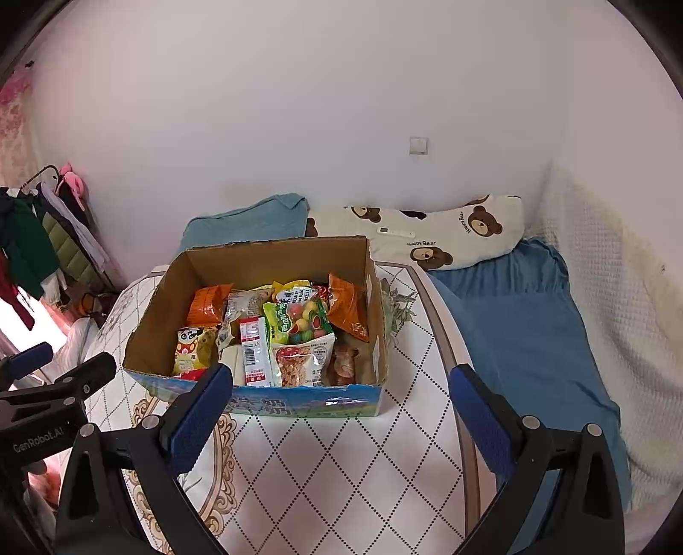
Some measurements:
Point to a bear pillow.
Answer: [448, 231]
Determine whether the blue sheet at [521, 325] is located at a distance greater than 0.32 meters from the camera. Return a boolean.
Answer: true
